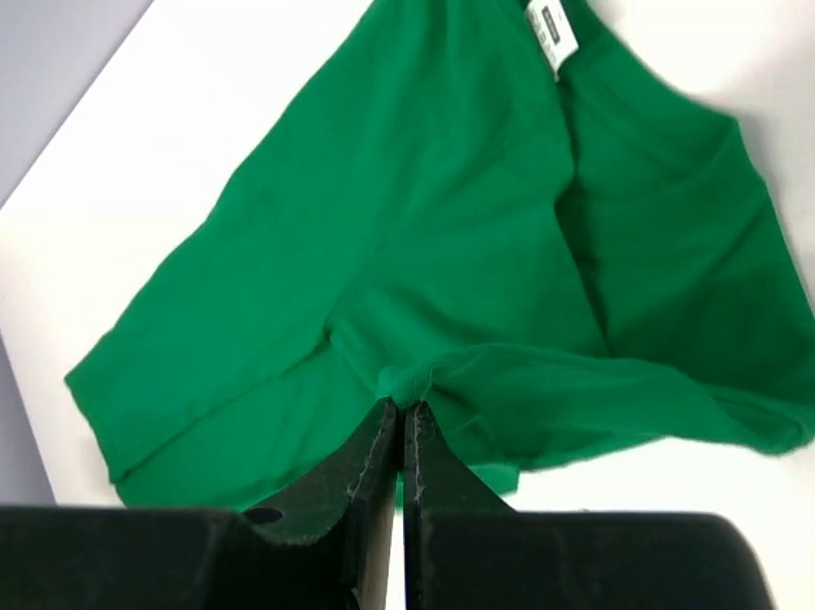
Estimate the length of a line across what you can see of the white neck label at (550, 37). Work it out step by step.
Real size ≈ 1.5 cm
Opposite edges: (539, 42), (571, 28)
Size in the image = sqrt((571 - 539)^2 + (42 - 28)^2) = 35 px
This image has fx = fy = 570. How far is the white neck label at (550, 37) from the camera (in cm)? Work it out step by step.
Distance = focal length * real size / size in the image = 570 * 1.5 / 35 = 24.4 cm
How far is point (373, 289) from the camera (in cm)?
32.7
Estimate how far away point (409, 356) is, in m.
0.317
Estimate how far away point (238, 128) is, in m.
0.373
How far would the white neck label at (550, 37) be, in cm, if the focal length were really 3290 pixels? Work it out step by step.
Distance = focal length * real size / size in the image = 3290 * 1.5 / 35 = 141.0 cm
